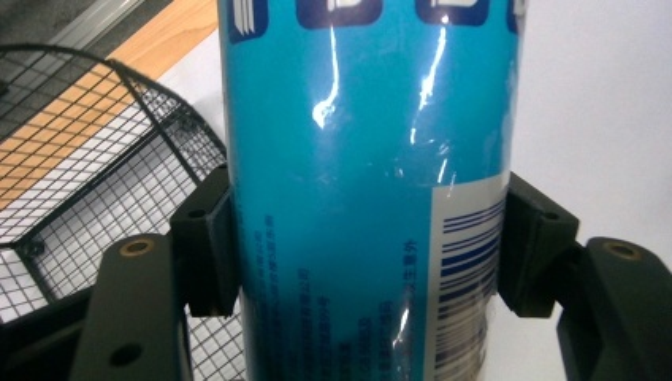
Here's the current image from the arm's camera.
Input: Work out how far the barcode seen at (466, 262) is from the camera's viewpoint. Use mm. Roughly is fine.
Output: Roughly 71 millimeters.
Input: Nearer to camera: the spot at (284, 237), or the spot at (606, 84)?
Output: The spot at (284, 237).
Input: The spot at (449, 96) — depth (mm)? Roughly is fine.
Output: Roughly 61 millimeters.
Input: Please verify whether the lens is less than 40 millimeters from the spot at (313, 178).
Output: No.
Input: How far is the spot at (306, 170) from me, looking through this camera (mm)? Roughly is fine.
Output: Roughly 64 millimeters.
Input: Compare the depth of the spot at (179, 250) and the spot at (183, 183). Which is farther?
Output: The spot at (183, 183).
